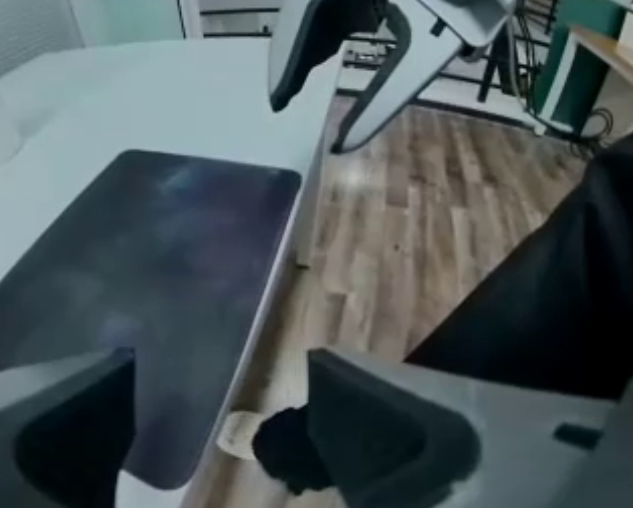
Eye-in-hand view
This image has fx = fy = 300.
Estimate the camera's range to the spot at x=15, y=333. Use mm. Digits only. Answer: 147
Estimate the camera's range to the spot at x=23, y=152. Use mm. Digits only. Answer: 278
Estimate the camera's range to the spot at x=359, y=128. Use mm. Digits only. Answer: 172
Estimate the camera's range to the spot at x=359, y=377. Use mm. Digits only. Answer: 81
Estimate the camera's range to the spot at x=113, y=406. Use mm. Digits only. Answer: 66
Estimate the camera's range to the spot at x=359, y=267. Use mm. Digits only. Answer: 1178
